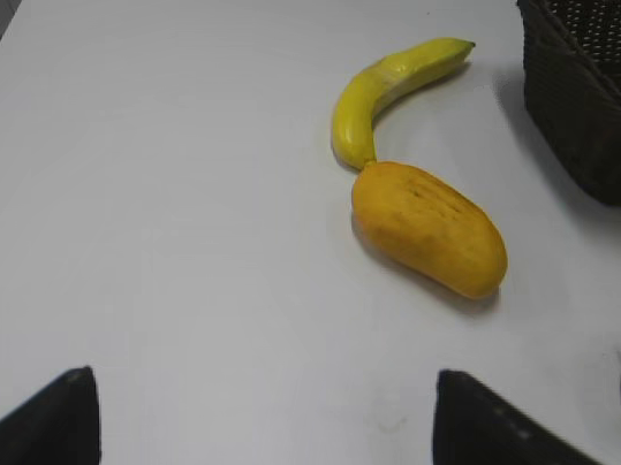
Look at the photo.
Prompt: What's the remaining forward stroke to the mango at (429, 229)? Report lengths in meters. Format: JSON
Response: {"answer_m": 0.24}

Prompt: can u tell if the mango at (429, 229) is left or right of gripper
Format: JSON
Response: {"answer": "right"}

